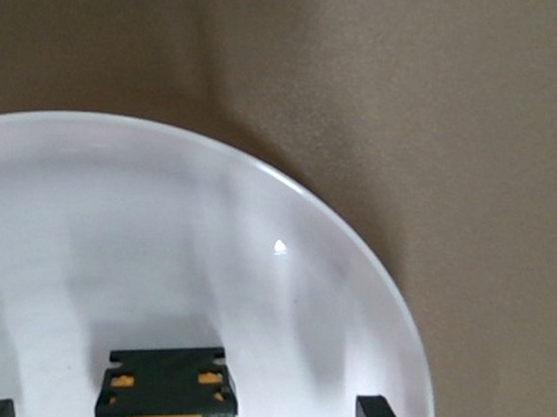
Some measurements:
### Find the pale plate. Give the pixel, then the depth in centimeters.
(x=42, y=225), 13.8 centimetres

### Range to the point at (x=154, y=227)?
14.2 centimetres

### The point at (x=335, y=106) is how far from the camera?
14.5 centimetres

